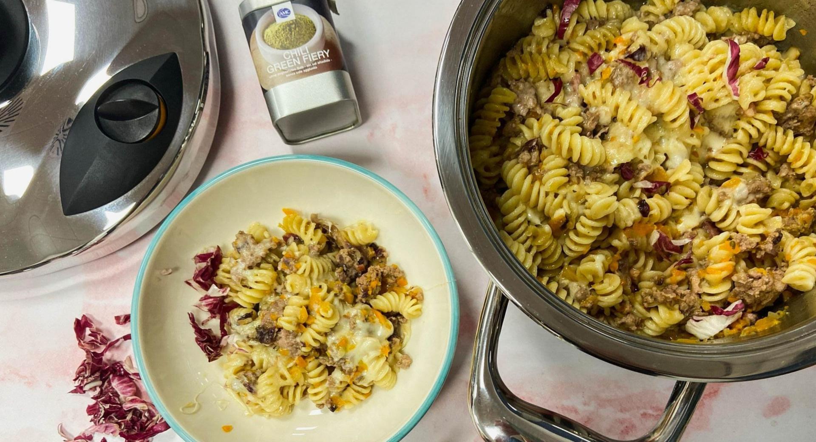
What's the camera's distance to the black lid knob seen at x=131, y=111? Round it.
47 cm
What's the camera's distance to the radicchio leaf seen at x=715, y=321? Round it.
39 cm
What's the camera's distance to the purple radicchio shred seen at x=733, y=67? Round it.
40 cm
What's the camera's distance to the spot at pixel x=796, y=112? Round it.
41 cm
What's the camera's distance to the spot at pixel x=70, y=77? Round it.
48 cm
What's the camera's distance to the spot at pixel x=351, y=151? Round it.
52 cm
